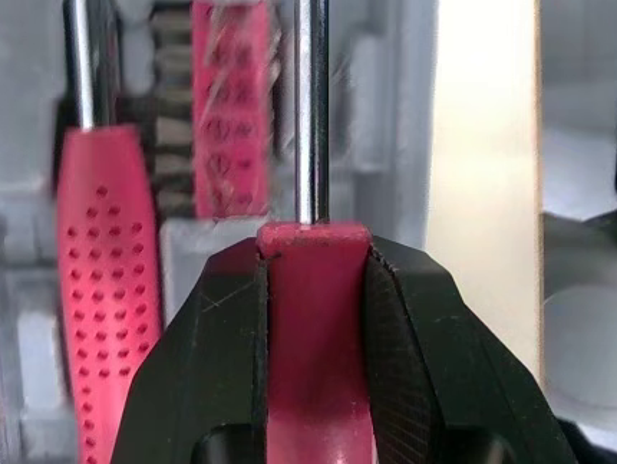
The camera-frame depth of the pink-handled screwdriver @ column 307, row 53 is 96mm.
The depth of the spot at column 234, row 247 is 89mm.
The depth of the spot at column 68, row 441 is 138mm.
